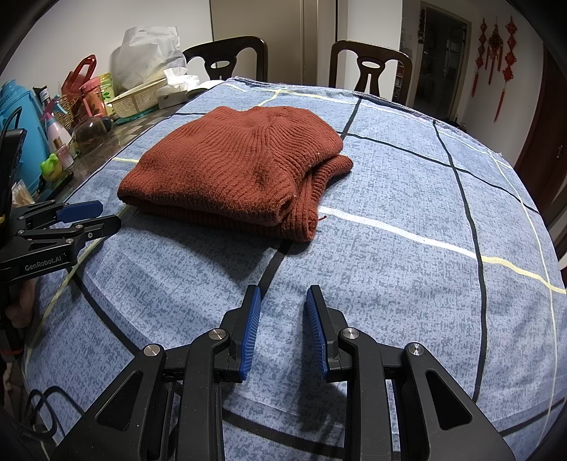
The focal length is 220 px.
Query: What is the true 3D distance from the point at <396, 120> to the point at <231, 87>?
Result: ~14 inches
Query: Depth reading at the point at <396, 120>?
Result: ~12 inches
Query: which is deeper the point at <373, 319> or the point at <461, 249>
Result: the point at <461, 249>
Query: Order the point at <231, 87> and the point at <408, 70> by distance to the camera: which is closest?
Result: the point at <231, 87>
